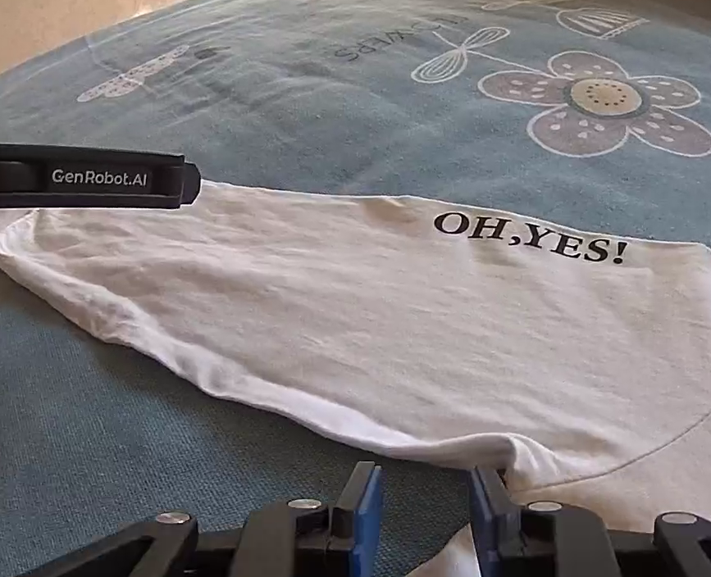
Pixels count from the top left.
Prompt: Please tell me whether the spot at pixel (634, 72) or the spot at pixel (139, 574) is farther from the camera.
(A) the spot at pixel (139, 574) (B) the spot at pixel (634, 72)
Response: B

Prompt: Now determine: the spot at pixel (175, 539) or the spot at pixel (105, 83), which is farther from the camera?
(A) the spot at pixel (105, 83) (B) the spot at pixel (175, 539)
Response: A

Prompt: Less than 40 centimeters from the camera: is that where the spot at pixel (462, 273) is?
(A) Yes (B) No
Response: A

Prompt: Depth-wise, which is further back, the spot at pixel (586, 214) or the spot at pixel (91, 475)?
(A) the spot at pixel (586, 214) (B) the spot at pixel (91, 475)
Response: A

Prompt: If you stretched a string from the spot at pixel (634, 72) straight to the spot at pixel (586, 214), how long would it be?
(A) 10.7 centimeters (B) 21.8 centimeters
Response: B

